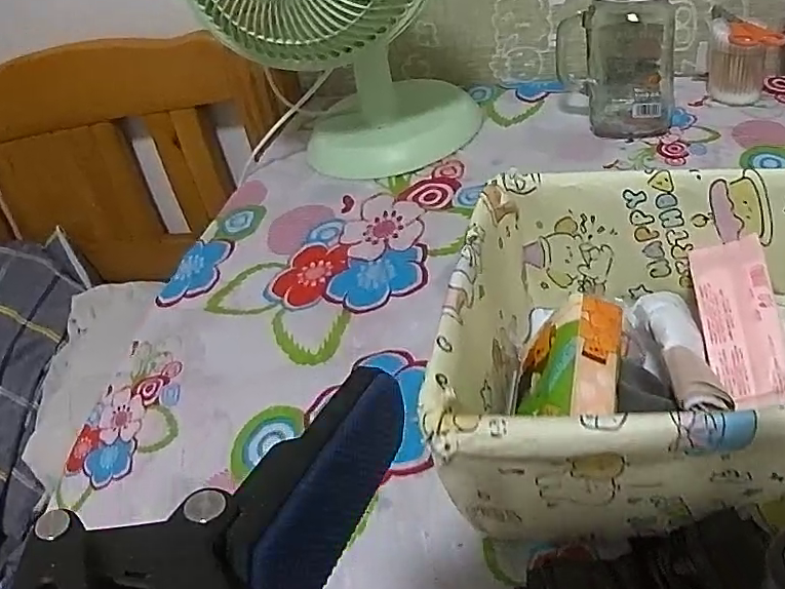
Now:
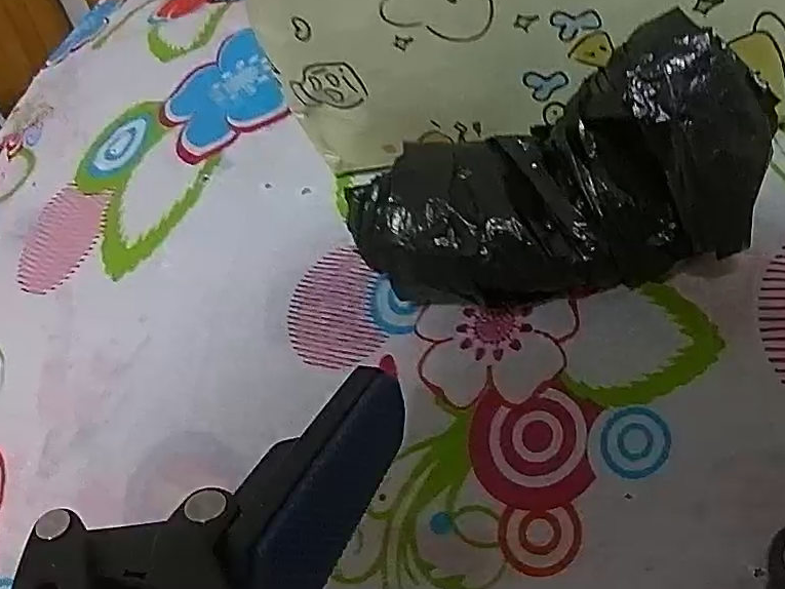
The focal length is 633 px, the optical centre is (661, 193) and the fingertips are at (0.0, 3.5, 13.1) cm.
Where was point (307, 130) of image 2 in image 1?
[450, 493]
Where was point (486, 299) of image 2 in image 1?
out of view
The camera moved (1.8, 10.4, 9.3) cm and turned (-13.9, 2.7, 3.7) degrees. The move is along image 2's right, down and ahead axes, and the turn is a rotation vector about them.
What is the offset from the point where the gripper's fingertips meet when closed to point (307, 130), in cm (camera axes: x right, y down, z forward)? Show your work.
Match in image 1: (450, 493)
Lens distortion: too large to triangulate
Depth by eye ≈ 16.4 cm
Right of the camera ≈ -10.4 cm
Down from the camera ≈ -1.8 cm
Offset = (right, down, depth) - fingertips = (-10.4, -1.8, 16.4) - (0.0, 3.5, 13.1) = (-10.4, -5.3, 3.3) cm
Between the fingers? no
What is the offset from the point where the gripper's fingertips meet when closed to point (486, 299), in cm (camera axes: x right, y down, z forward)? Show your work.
Match in image 1: out of view, so can't triangulate
Depth by eye ≈ 14.1 cm
Right of the camera = (x - centre x) * depth / focal length = (486 - 661) * 14.1 / 633 = -3.9 cm
Down from the camera = (y - centre y) * depth / focal length = (299 - 193) * 14.1 / 633 = 2.4 cm
Offset = (right, down, depth) - fingertips = (-3.9, 2.4, 14.1) - (0.0, 3.5, 13.1) = (-3.9, -1.1, 1.0) cm
Between the fingers? maybe
